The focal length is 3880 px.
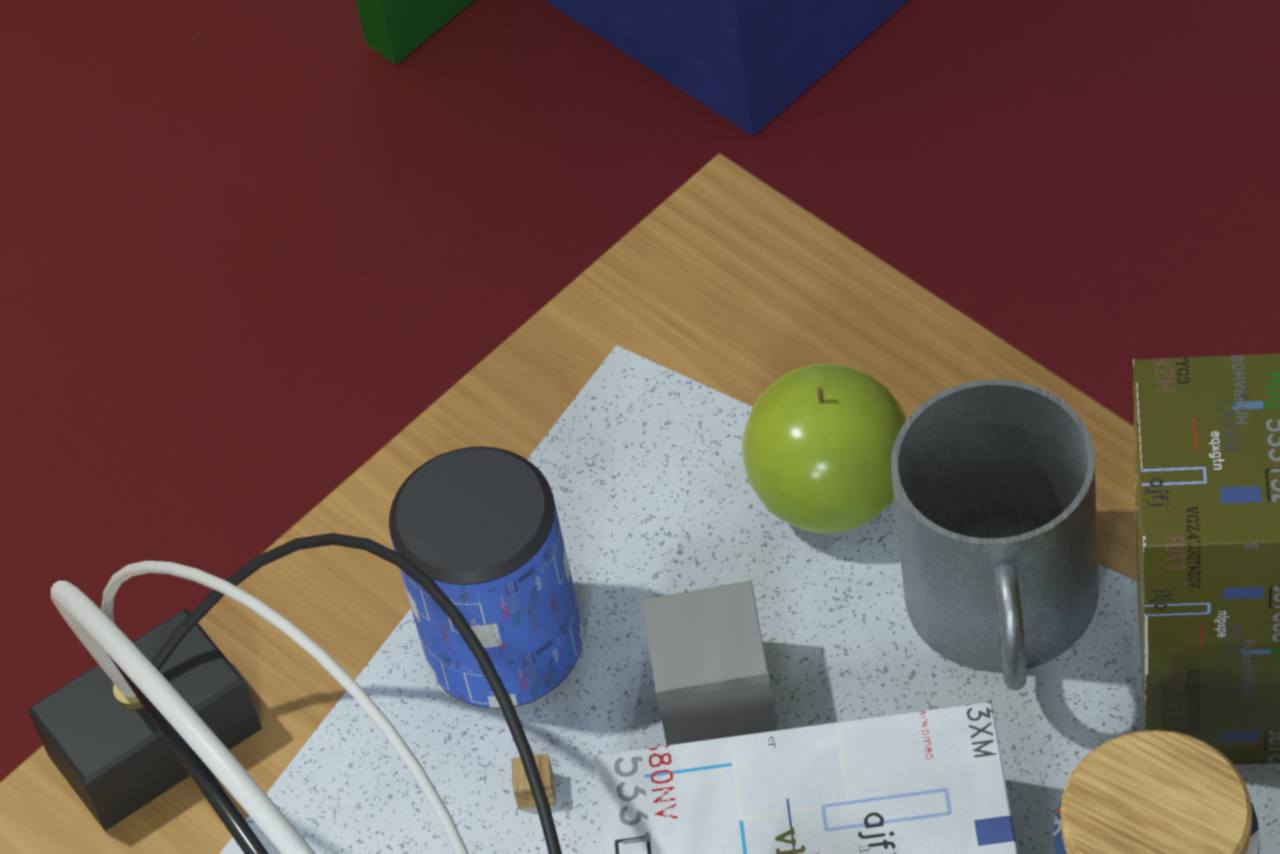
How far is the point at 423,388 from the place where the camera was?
278.2 centimetres

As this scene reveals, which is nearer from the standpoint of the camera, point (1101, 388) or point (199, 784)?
point (199, 784)

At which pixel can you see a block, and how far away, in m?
[522,784], 1.729 m

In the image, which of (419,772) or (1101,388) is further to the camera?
(1101,388)

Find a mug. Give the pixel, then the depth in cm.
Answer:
(991, 490), 178.9 cm

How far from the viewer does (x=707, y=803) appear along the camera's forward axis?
1.66 m

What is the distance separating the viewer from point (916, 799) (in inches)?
64.82

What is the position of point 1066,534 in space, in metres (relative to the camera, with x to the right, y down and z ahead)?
(0.186, 0.047, 1.688)

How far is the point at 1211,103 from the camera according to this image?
2.86m

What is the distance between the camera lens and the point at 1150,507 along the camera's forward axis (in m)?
1.59

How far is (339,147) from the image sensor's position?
292.7 centimetres

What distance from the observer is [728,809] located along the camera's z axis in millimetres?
1654

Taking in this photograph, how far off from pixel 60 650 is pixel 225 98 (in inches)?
19.88

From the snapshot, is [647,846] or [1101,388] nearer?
[647,846]

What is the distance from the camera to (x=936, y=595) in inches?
67.89

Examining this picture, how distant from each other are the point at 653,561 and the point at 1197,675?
0.931 ft

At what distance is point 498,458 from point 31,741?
3.291 ft

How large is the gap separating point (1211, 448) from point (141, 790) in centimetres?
51.0

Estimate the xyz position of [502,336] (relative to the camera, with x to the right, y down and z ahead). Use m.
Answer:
(-0.099, -0.065, 2.802)
